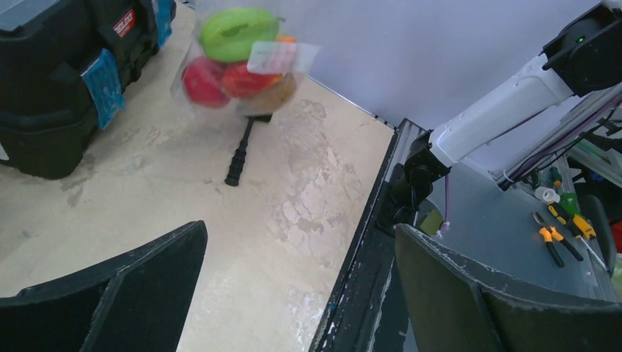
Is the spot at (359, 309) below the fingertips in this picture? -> Yes.
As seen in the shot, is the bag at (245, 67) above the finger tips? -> Yes.
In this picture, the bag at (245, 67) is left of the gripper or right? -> Left.
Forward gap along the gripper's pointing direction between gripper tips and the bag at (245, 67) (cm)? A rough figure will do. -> About 29 cm.
